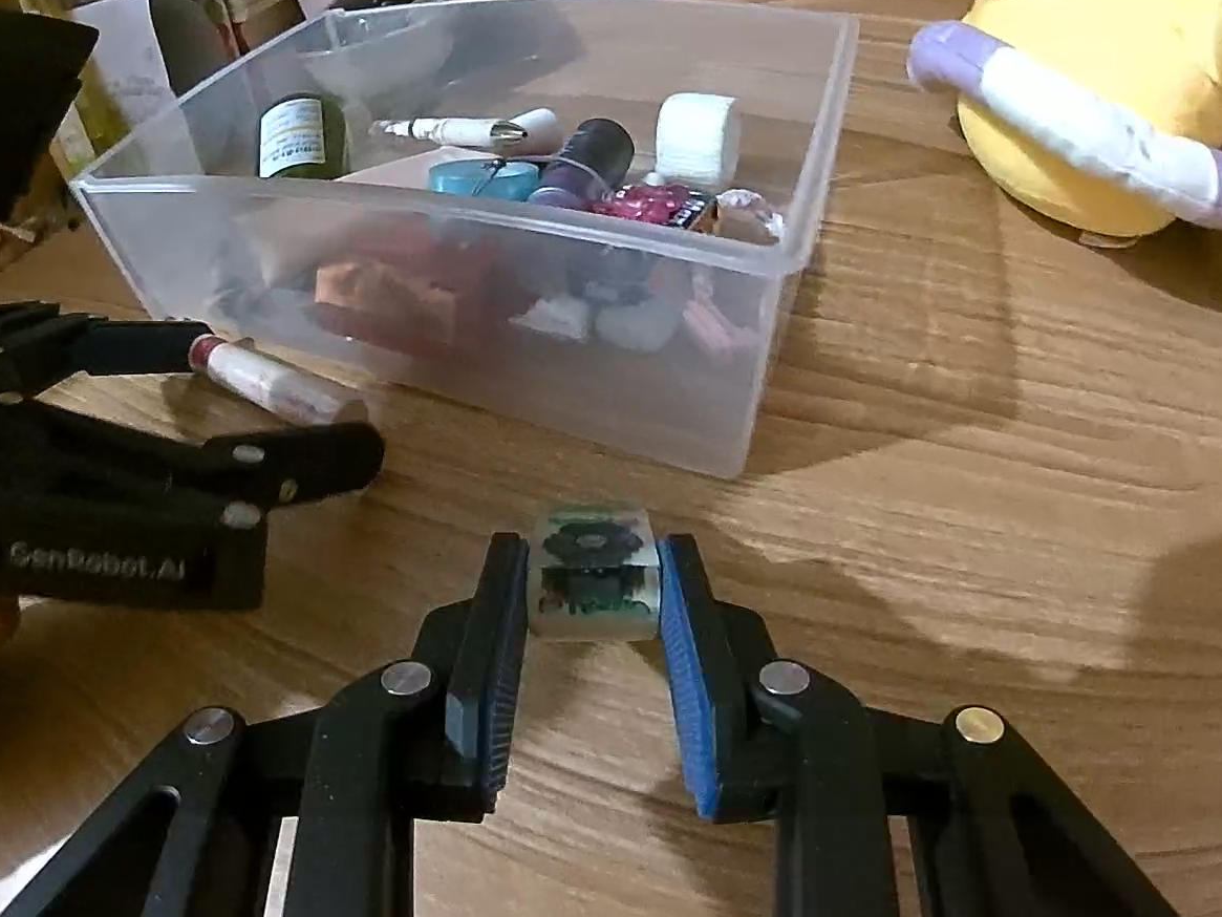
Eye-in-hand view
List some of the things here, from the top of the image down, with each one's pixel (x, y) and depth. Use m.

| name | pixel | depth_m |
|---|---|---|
| white paper roll | [698, 134] | 0.217 |
| purple bottle | [597, 157] | 0.217 |

